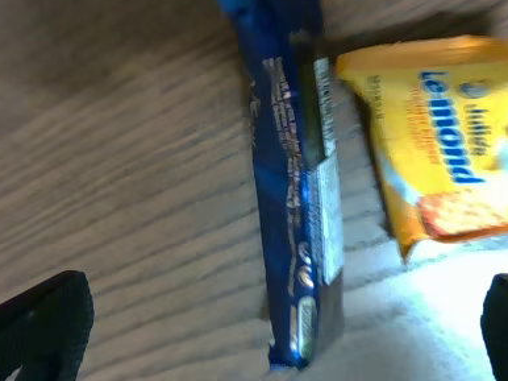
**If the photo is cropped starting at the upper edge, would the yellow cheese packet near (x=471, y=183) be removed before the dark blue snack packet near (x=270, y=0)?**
no

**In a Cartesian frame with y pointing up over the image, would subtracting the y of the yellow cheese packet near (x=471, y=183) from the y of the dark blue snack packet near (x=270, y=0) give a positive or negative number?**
positive

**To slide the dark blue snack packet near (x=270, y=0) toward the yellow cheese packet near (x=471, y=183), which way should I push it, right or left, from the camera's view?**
right

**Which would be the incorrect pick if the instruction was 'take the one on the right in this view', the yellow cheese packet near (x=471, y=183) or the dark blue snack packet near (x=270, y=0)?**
the dark blue snack packet

